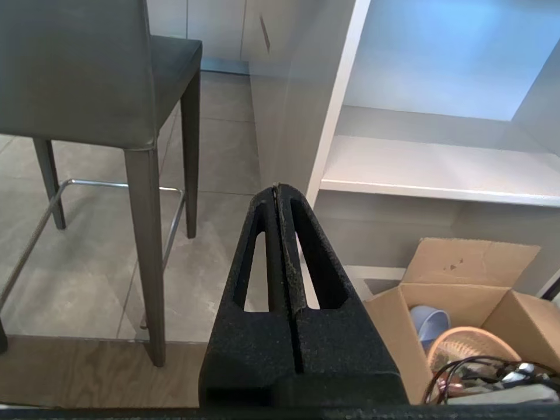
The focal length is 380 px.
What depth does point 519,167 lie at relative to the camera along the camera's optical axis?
798 mm

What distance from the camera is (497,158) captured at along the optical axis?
0.818 m

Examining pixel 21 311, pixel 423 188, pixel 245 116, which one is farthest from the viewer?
pixel 245 116

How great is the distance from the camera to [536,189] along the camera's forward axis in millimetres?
737

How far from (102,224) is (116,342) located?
17.20 inches

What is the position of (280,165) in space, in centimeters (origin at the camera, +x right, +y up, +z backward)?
(-0.2, 11.2, -94.7)

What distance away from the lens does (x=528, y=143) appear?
91.5 cm

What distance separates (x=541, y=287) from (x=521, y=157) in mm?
304

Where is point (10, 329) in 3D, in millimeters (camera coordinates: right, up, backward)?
(-638, -283, -829)

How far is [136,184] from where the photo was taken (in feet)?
1.796

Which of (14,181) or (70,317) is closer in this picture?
(70,317)

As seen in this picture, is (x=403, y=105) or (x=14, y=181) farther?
(x=14, y=181)

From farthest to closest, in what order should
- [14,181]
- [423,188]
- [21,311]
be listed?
1. [14,181]
2. [21,311]
3. [423,188]

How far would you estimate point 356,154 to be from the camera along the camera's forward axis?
2.410 feet

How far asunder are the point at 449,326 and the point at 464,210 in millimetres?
382

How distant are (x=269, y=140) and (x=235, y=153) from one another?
1.427 ft

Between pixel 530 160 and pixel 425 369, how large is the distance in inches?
19.52

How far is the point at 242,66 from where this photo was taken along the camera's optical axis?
2.370 metres

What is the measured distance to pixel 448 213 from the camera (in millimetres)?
1187

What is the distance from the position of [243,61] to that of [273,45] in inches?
47.90

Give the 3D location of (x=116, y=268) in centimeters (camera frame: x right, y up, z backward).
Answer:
(-46.5, -16.6, -102.9)

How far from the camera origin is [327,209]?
115.8cm

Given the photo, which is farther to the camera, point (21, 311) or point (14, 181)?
point (14, 181)
